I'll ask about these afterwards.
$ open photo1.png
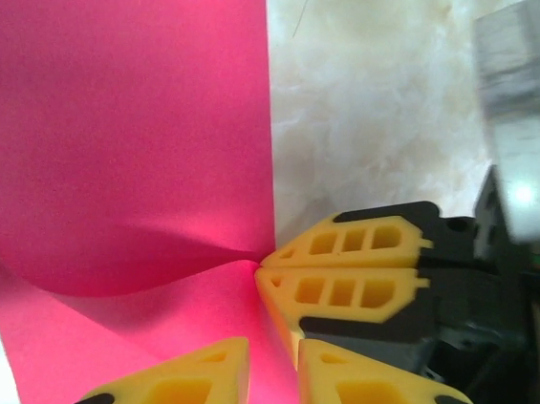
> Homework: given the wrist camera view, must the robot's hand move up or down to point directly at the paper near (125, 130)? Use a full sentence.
In my own camera frame, to point at the paper near (125, 130) I have to go up.
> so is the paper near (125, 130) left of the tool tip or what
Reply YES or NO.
YES
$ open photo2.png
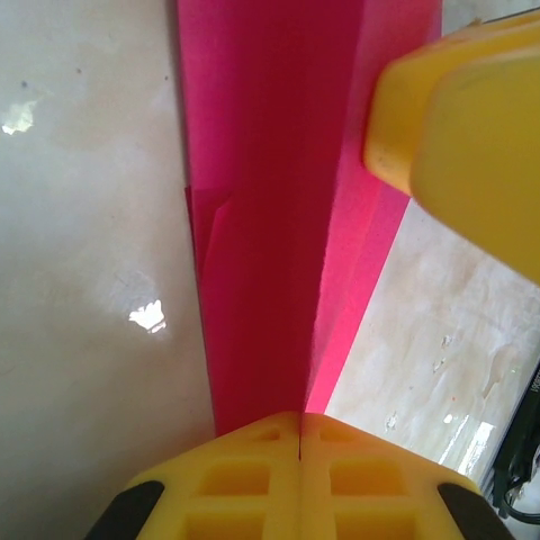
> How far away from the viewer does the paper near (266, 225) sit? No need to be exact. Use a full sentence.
From the lens, the paper near (266, 225) is about 8cm away.
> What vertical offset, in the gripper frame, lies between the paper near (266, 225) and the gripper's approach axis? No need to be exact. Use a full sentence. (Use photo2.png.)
In the wrist camera image, the vertical offset of the paper near (266, 225) from the gripper's pointing line is 5cm up.
